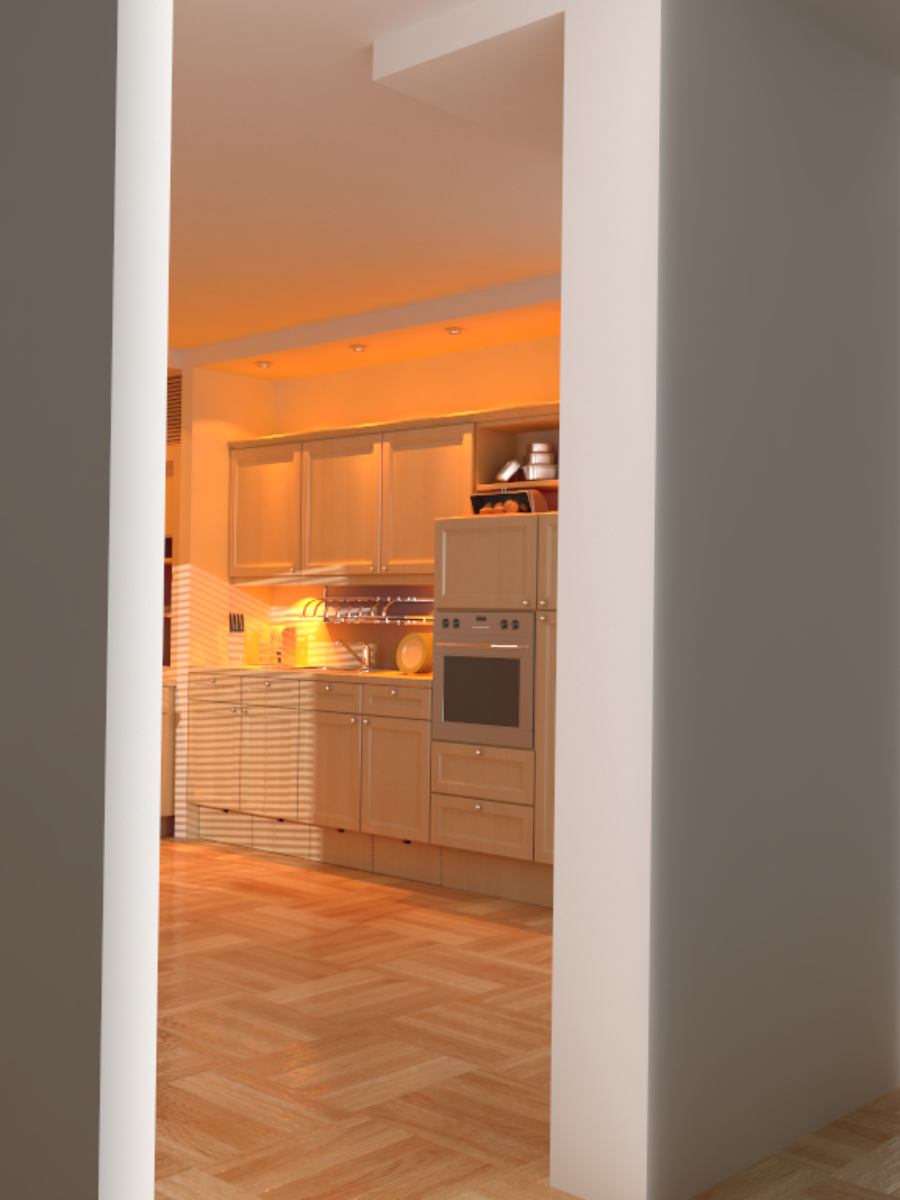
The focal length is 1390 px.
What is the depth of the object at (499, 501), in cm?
634.3
